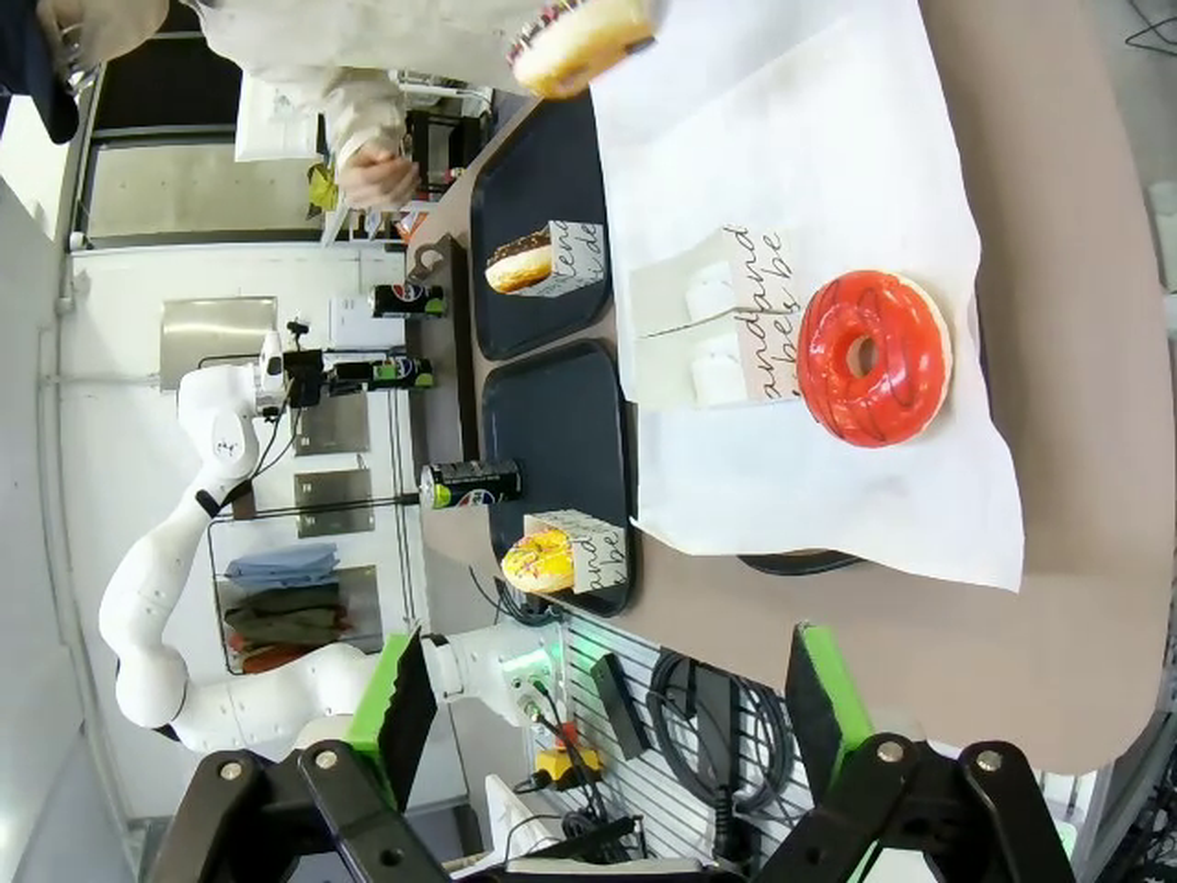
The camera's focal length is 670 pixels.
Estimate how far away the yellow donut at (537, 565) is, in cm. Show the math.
Real size ≈ 5.3 cm
Edge pixels: (532, 535), (543, 593)
Size in the image = √((543 - 532)² + (593 - 535)²) = 59 px
Depth = focal length × real size / size in the image = 670 × 5.3 / 59 = 60.2 cm
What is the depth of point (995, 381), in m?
0.27
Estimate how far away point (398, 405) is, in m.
3.57
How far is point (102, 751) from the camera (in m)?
2.76
